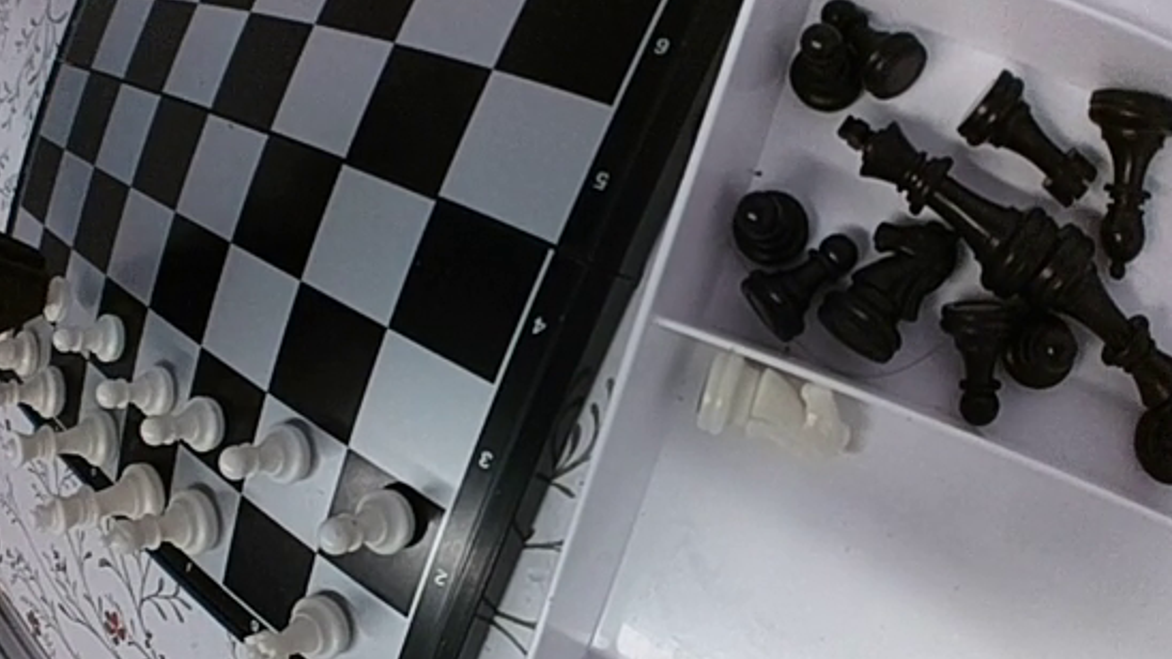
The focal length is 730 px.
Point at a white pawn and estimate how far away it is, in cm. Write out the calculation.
Position in the image: (379, 525)
Endpoints: (366, 495), (368, 549)
Apparent size = √((368 - 366)² + (549 - 495)²) = 54 px
True size ≈ 1.2 cm
Distance = focal length · true size / apparent size = 730 · 1.2 / 54 = 16.2 cm
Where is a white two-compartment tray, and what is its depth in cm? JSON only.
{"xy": [1091, 630], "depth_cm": 13.2}
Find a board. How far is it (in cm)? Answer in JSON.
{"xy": [356, 161], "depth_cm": 16.3}
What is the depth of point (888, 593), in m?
0.146
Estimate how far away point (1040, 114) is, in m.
0.125
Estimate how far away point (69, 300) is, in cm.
20.6
